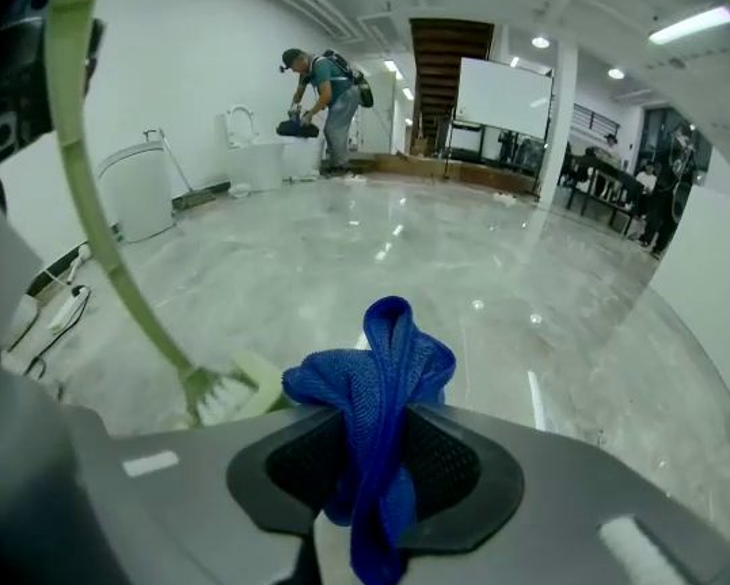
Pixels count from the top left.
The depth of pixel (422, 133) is 384.1 centimetres.
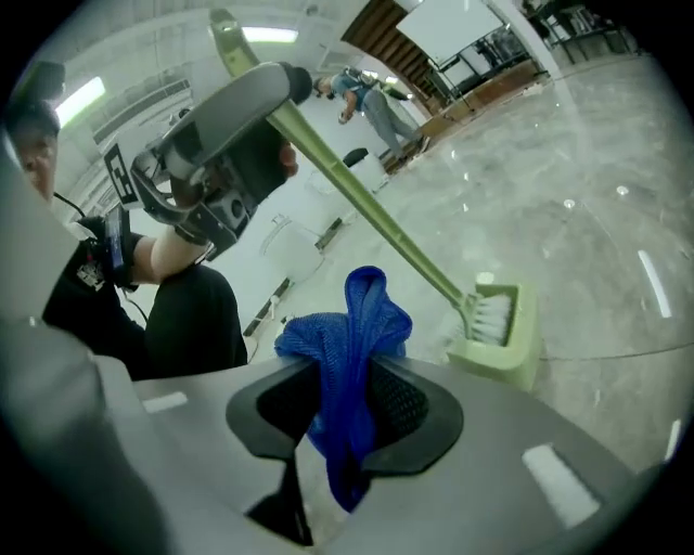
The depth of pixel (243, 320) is 146.3 centimetres.
